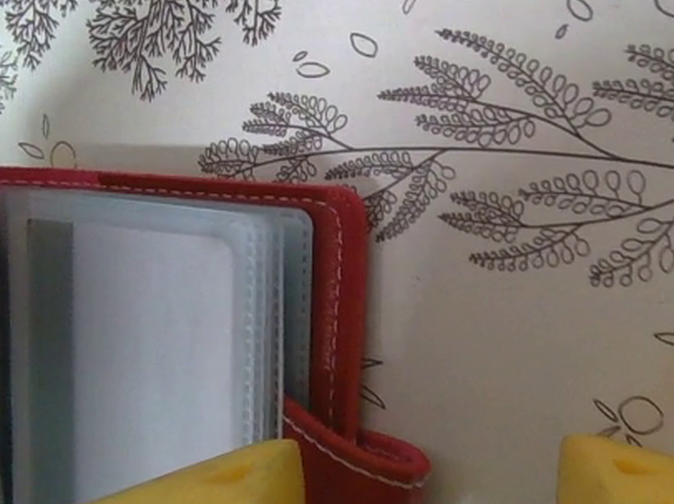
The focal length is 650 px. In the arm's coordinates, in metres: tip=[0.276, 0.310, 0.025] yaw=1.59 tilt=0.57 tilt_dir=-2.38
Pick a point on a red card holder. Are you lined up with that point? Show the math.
Red card holder: pixel (364, 478)
Where the gripper would land: (459, 439)
Gap right in the picture ≈ -0.010 m
Gap up in the picture ≈ -0.002 m
Picture right, in the arm's axes = (cos(yaw), sin(yaw)) = (cos(1.59), sin(1.59)) = (-0.019, 1.000)
Picture up, in the arm's axes = (-sin(yaw), cos(yaw)) = (-1.000, -0.019)
Move = gap right · picture right + gap up · picture up = -0.010 · (-0.019, 1.000) + (-0.002) · (-1.000, -0.019) = (0.002, -0.010) m
Goal = tip + move = (0.276, 0.310) + (0.002, -0.010) = (0.278, 0.300) m
Distance to move = √(0.002² + (-0.010)²) = 0.010 m
Lined up (within 0.02 m)? 0.010 < 0.02, so yes
